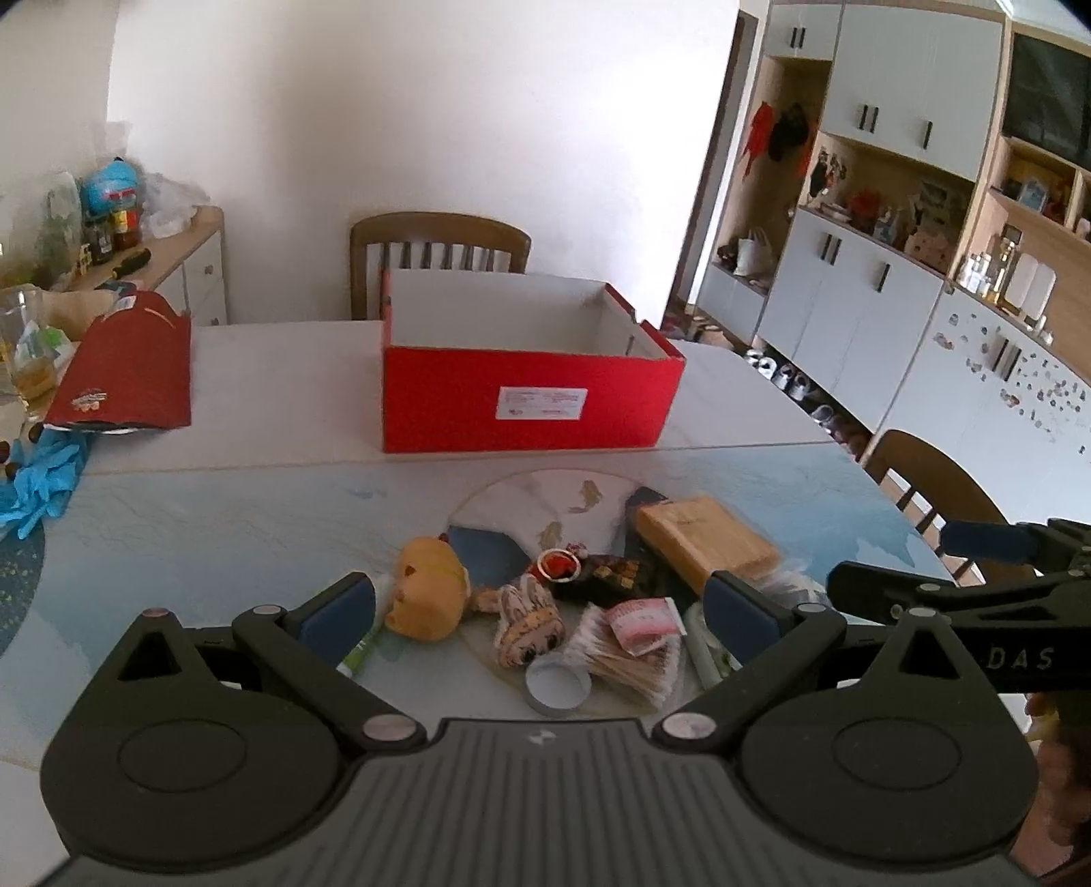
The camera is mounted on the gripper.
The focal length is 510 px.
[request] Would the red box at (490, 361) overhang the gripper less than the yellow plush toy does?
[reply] no
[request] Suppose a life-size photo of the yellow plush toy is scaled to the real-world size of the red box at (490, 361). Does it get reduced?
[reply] no
